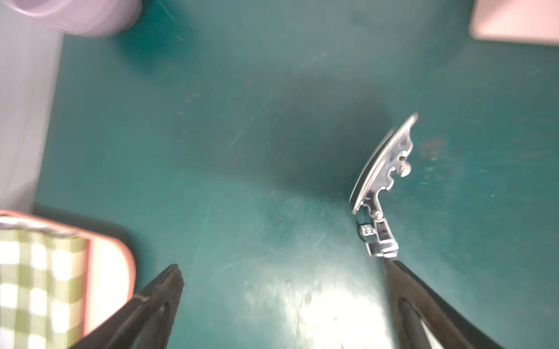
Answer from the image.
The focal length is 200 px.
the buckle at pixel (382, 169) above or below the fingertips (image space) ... above
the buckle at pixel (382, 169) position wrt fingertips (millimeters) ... right by 84 / up by 19 / forward by 77
